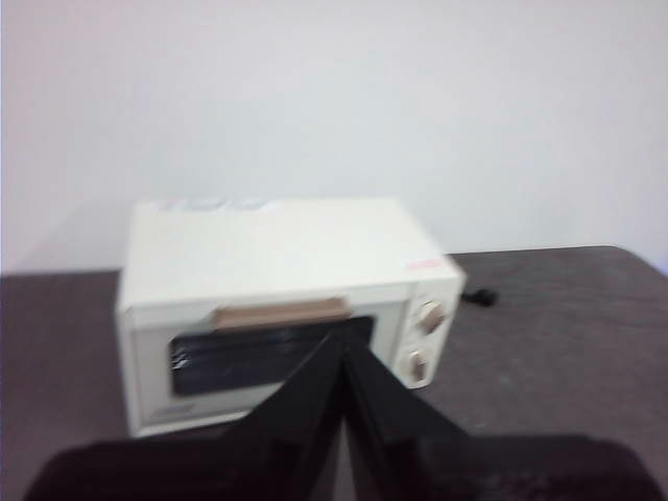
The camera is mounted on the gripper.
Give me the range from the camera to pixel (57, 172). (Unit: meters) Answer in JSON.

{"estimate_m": 0.704}

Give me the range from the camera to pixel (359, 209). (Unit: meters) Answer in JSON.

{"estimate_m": 0.647}

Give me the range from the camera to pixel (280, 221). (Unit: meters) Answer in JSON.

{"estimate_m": 0.589}

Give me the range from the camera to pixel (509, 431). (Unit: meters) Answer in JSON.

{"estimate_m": 0.617}

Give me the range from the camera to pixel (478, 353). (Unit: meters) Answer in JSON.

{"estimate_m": 0.738}

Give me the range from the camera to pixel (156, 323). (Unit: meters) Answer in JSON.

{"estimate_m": 0.444}

